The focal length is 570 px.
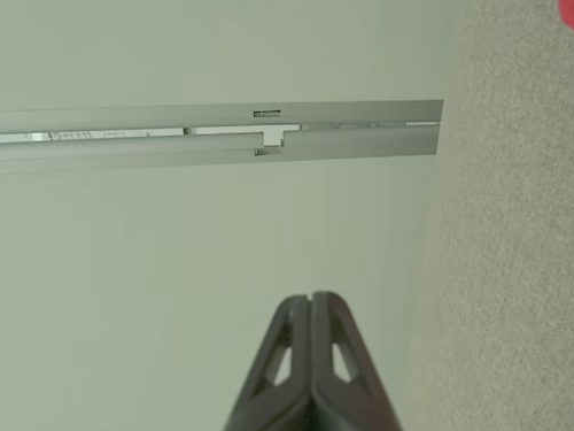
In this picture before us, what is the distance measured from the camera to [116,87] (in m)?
0.664

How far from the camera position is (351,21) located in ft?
2.125

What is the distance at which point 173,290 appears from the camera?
799 millimetres

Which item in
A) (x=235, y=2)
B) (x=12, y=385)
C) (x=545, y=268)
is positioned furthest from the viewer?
(x=12, y=385)

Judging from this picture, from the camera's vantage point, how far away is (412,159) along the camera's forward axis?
2.402ft

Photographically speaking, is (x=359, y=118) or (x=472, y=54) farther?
(x=359, y=118)

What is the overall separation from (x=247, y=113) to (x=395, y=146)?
18.7cm

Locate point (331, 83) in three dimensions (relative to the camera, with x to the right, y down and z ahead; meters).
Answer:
(0.051, -0.153, 0.680)

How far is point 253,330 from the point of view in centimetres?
84.1

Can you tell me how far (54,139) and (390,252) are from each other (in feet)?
1.513

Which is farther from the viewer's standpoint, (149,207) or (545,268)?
(149,207)

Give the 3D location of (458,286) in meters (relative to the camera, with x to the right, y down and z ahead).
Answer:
(0.107, 0.045, 0.350)

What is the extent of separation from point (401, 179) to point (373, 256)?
12.0 cm

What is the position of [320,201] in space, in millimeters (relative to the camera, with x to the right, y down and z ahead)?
(44, -16, 748)

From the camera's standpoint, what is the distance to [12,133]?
2.247ft

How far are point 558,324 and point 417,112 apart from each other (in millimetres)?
505

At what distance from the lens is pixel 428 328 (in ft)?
1.383

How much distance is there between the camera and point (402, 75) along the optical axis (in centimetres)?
68.3

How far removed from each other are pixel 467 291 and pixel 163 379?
661 millimetres

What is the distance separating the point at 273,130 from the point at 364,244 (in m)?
0.208

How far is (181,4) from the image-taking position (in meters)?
0.625

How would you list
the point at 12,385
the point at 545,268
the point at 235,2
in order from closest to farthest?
the point at 545,268, the point at 235,2, the point at 12,385
